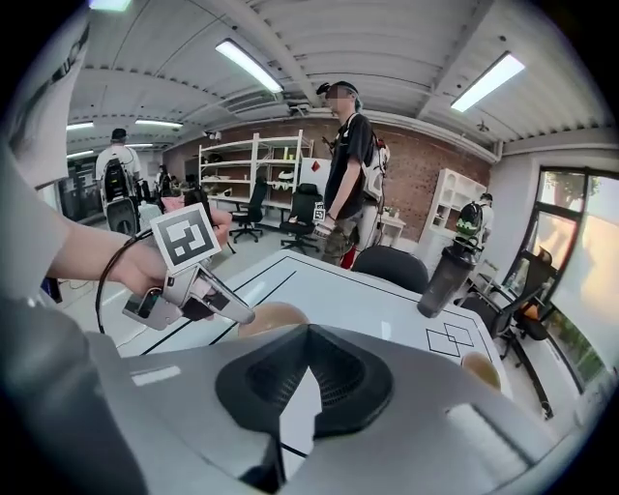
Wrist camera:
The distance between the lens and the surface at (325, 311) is 331 mm.
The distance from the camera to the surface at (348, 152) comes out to 701 mm.
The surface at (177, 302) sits 135 mm from the camera.
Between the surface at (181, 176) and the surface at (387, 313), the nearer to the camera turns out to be the surface at (387, 313).
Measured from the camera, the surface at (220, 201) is 3748 mm away.
